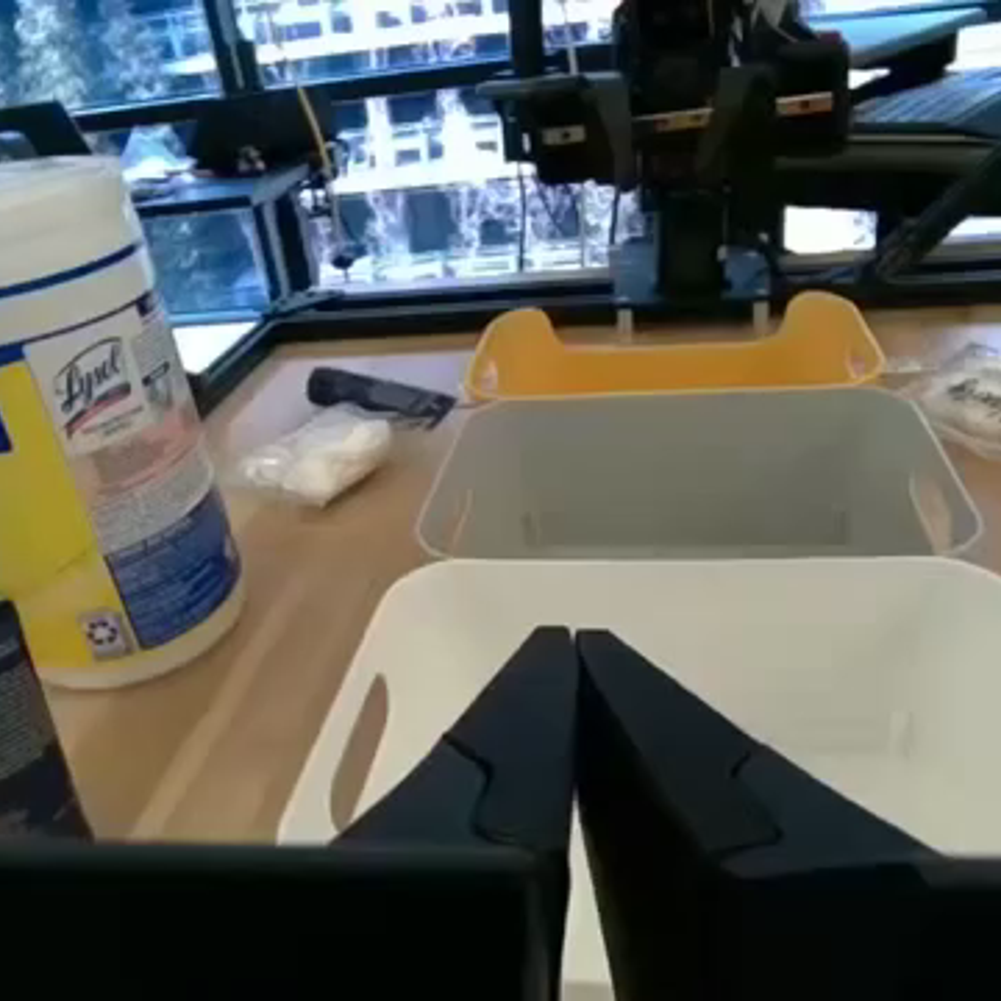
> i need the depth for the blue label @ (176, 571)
39.4 cm
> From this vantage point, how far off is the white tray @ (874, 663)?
28.9 cm
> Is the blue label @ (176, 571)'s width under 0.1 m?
yes
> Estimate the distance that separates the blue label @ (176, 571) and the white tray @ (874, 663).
28.2 cm
